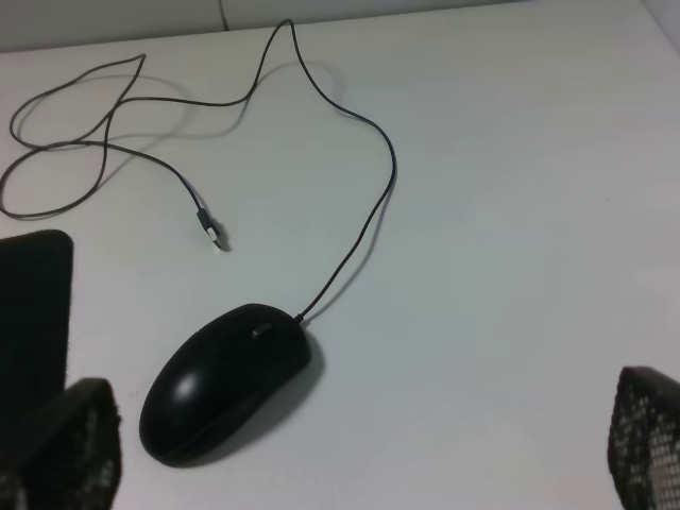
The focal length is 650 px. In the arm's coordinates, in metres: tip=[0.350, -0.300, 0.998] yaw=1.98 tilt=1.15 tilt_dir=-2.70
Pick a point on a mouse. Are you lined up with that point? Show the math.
Mouse: at (225, 380)
Where the gripper would land if lowered vertically: below the picture
Error right in the picture ~ -0.077 m
Error up in the picture ~ 0.140 m
Picture right, in the arm's axes = (cos(yaw), sin(yaw)) = (cos(1.98), sin(1.98)) = (-0.398, 0.917)
Picture up, in the arm's axes = (-sin(yaw), cos(yaw)) = (-0.917, -0.398)
Move = error right * picture right + error up * picture up = -0.077 * (-0.398, 0.917) + 0.140 * (-0.917, -0.398) = (-0.098, -0.126) m
Target = tip + move = (0.350, -0.300) + (-0.098, -0.126) = (0.252, -0.426) m
Length of the move = sqrt((-0.098)**2 + (-0.126)**2) = 0.160 m
Lined up (within 0.02 m)? 0.160 >= 0.02, so no
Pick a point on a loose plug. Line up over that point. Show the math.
Loose plug: at (215, 235)
Where the gripper would land if lowered vertically: below the picture
Error right in the picture ~ -0.101 m
Error up in the picture ~ 0.275 m
Picture right, in the arm's axes = (cos(yaw), sin(yaw)) = (cos(1.98), sin(1.98)) = (-0.398, 0.917)
Picture up, in the arm's axes = (-sin(yaw), cos(yaw)) = (-0.917, -0.398)
Move = error right * picture right + error up * picture up = -0.101 * (-0.398, 0.917) + 0.275 * (-0.917, -0.398) = (-0.212, -0.202) m
Target = tip + move = (0.350, -0.300) + (-0.212, -0.202) = (0.138, -0.502) m
Length of the move = sqrt((-0.212)**2 + (-0.202)**2) = 0.293 m
Already lined up (within 0.02 m)? 0.293 >= 0.02, so no
